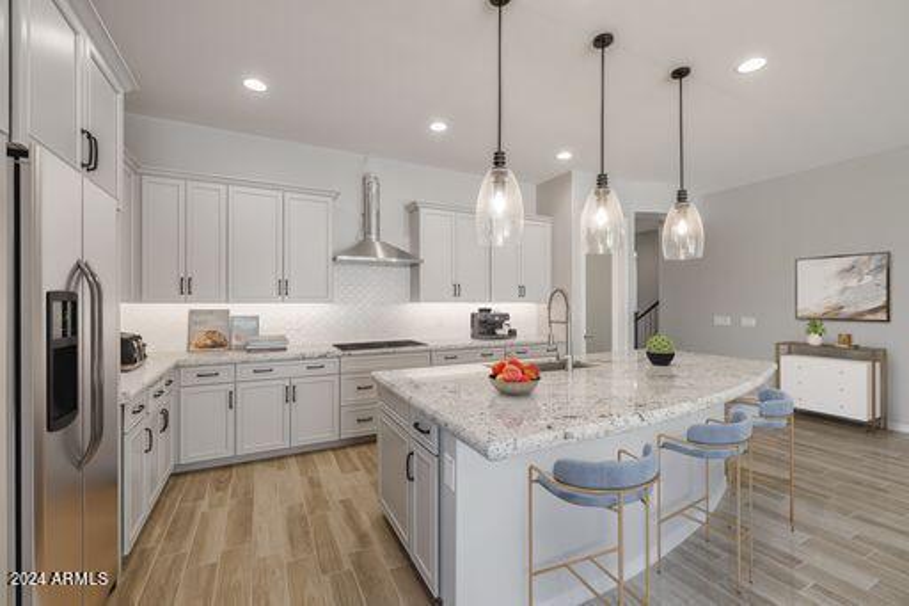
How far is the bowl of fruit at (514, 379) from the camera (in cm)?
187.9
